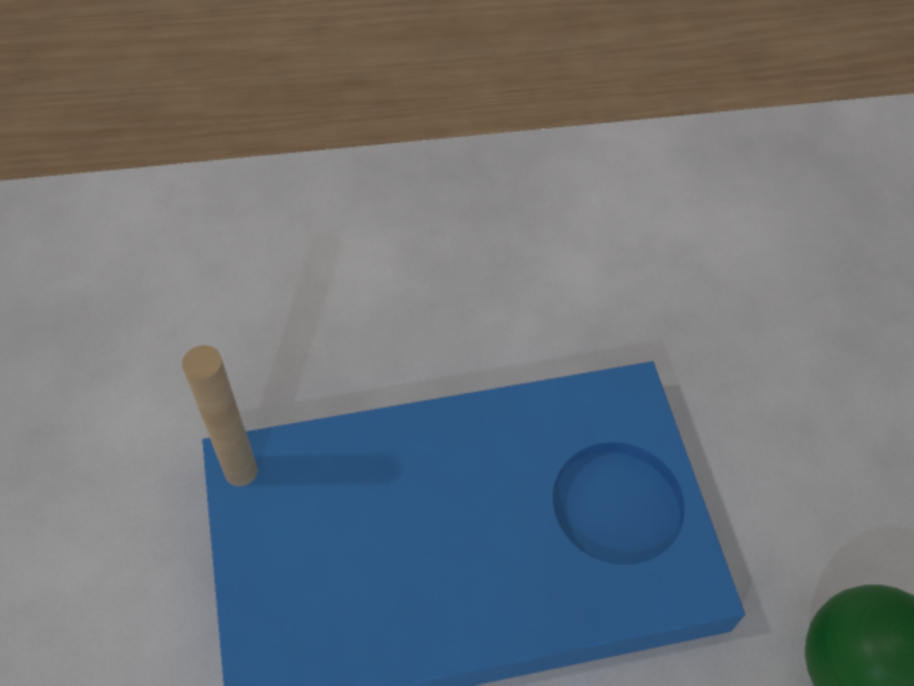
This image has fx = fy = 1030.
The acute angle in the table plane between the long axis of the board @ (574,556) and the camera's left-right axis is 12°.
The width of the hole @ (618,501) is 0.041 m.
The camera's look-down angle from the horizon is 58°.
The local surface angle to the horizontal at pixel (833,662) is 63°.
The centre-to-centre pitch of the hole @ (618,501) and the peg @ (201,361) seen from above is 0.117 m.
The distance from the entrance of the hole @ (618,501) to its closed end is 0.007 m.
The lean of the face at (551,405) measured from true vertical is 90°.
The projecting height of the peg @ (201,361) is 0.065 m.
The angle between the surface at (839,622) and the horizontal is 52°.
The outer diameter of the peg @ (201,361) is 0.010 m.
